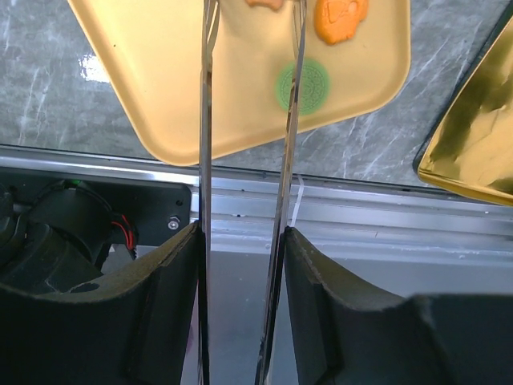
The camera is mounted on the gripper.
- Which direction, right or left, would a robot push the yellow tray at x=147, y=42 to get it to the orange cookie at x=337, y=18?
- Right.
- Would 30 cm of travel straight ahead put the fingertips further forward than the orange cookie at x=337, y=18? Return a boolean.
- True
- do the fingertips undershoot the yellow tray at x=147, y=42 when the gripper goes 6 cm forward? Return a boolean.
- True
